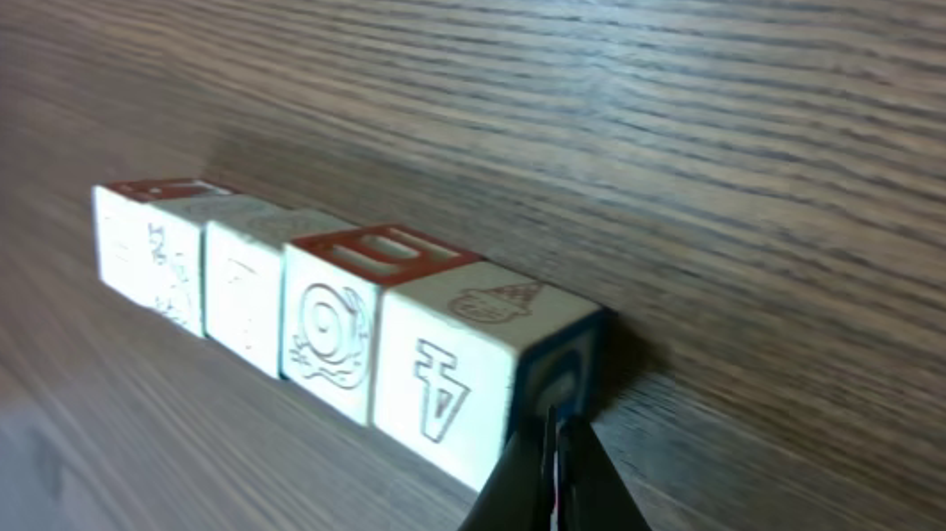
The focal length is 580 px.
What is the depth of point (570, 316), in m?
0.105
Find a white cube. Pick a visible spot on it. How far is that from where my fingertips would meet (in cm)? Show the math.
Where the fingertips would meet: at (554, 440), depth ≈ 9.5 cm
White cube: at (487, 334), depth ≈ 9.3 cm
Forward = object depth - fingertip depth = 9.3 - 9.5 = -0.2 cm
Right of the fingertips ≈ -1.1 cm
Down from the fingertips ≈ -1.8 cm
Total distance = √(forward² + right² + down²) = √((-0.2)² + (-1.1)² + (-1.8)²) = 2.1 cm
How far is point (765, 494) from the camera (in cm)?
10.1
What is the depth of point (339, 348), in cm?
11.1
